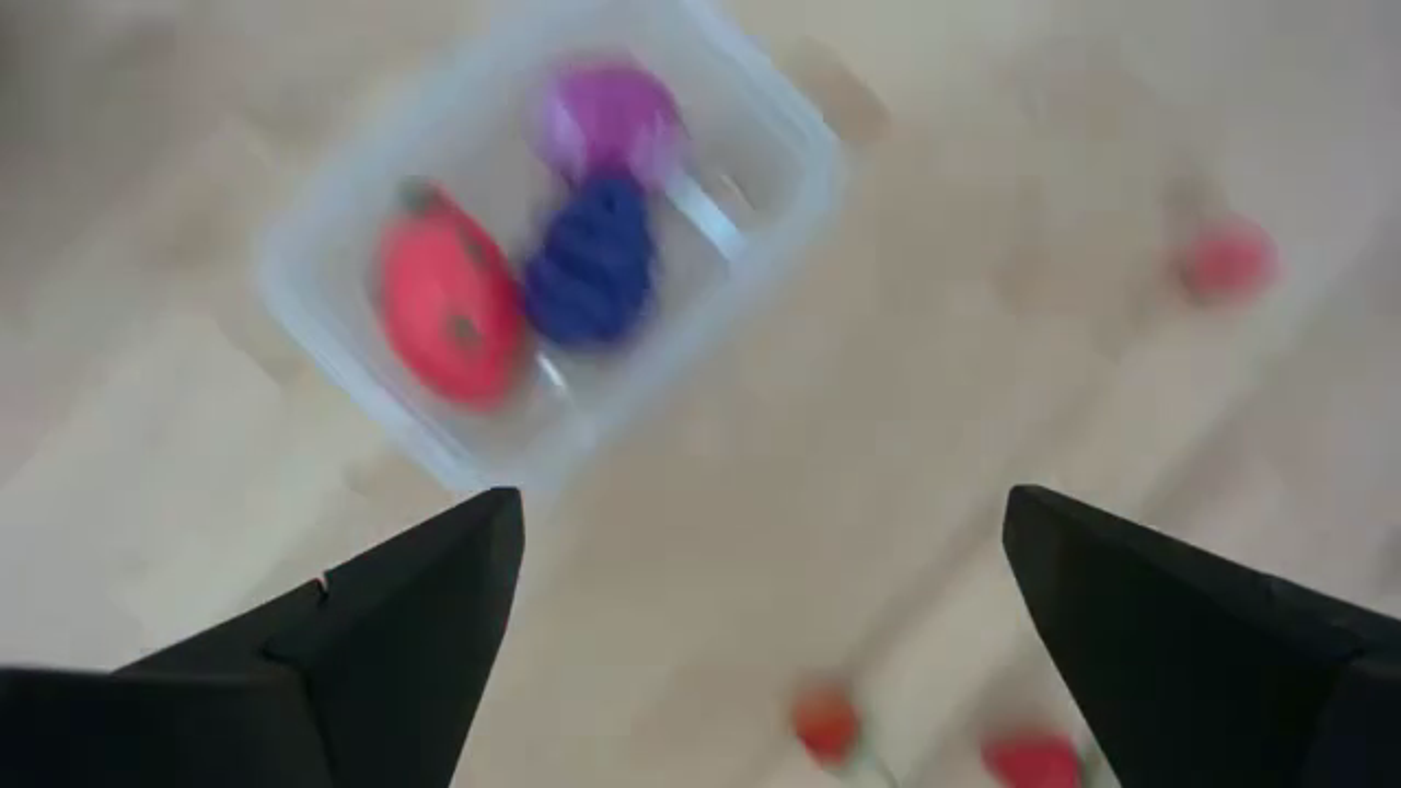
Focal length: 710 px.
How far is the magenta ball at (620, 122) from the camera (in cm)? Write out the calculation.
Actual span ≈ 4.7 cm
Opposite edges: (541, 118), (680, 126)
Apparent span = √((680 - 541)² + (126 - 118)²) = 139 px
Distance from the camera = focal length · actual span / apparent span = 710 · 4.7 / 139 = 24.0 cm
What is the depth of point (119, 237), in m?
0.27
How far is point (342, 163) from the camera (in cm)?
27.5
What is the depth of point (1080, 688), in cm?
9.0
